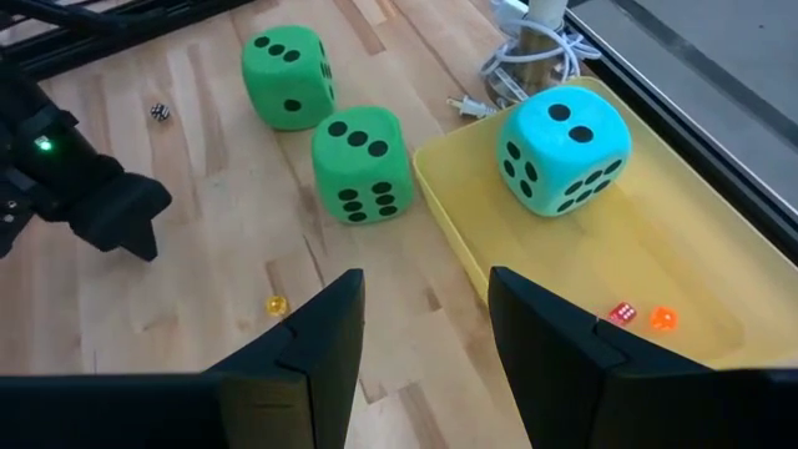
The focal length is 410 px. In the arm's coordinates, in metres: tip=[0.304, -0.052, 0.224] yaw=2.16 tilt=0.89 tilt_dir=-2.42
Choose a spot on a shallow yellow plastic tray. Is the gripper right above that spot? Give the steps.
Shallow yellow plastic tray: at (698, 237)
Going straight down, the gripper lands at: (461, 400)
Error right in the picture ~ 0.204 m
Error up in the picture ~ 0.118 m
Picture right, in the arm's axes = (cos(yaw), sin(yaw)) = (cos(2.16), sin(2.16)) = (-0.556, 0.831)
Picture up, in the arm's axes = (-sin(yaw), cos(yaw)) = (-0.831, -0.556)
Move = error right * picture right + error up * picture up = 0.204 * (-0.556, 0.831) + 0.118 * (-0.831, -0.556) = (-0.211, 0.104) m
Target = tip + move = (0.304, -0.052) + (-0.211, 0.104) = (0.093, 0.052) m
Length of the move = sqrt((-0.211)**2 + 0.104**2) = 0.235 m
Lined up (within 0.02 m)? 0.235 >= 0.02, so no
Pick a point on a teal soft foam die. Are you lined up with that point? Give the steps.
Teal soft foam die: at (562, 147)
Going straight down, the gripper lands at: (461, 400)
Error right in the picture ~ 0.093 m
Error up in the picture ~ 0.170 m
Picture right, in the arm's axes = (cos(yaw), sin(yaw)) = (cos(2.16), sin(2.16)) = (-0.556, 0.831)
Picture up, in the arm's axes = (-sin(yaw), cos(yaw)) = (-0.831, -0.556)
Move = error right * picture right + error up * picture up = 0.093 * (-0.556, 0.831) + 0.170 * (-0.831, -0.556) = (-0.193, -0.017) m
Target = tip + move = (0.304, -0.052) + (-0.193, -0.017) = (0.111, -0.069) m
Length of the move = sqrt((-0.193)**2 + (-0.017)**2) = 0.194 m
Lined up (within 0.02 m)? 0.194 >= 0.02, so no
